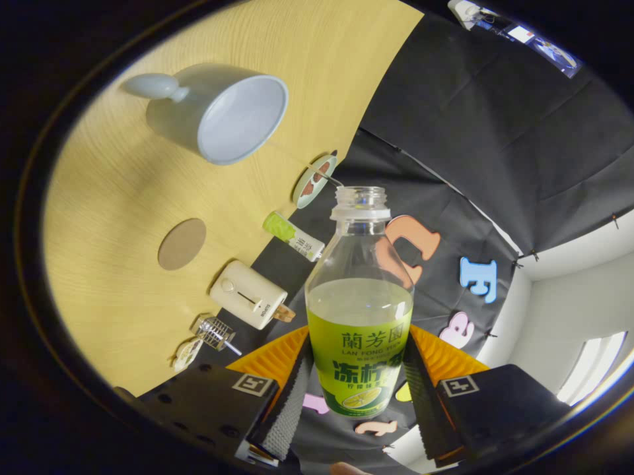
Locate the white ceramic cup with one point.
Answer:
[223, 116]

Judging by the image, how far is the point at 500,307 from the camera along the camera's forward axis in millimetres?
886

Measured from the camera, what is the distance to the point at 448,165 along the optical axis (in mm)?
829

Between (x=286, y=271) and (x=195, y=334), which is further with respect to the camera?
(x=286, y=271)

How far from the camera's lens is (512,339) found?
0.90 meters

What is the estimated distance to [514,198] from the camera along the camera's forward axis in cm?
71.5

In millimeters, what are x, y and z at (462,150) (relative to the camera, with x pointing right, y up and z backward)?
(628, 466, -714)

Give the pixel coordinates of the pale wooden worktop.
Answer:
(111,197)

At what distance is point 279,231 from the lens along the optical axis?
1.966ft

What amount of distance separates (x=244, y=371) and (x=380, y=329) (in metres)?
0.07

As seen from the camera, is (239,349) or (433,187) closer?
(239,349)

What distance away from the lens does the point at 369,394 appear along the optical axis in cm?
9.8

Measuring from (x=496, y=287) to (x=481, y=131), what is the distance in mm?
1031

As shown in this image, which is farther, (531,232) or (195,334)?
(531,232)

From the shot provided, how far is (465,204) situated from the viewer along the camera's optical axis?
0.93 meters

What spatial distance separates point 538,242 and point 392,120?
4.011ft

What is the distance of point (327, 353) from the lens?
0.338 feet

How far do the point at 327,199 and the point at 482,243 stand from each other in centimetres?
90.5

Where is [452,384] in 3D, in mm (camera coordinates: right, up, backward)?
(50, -70, -52)
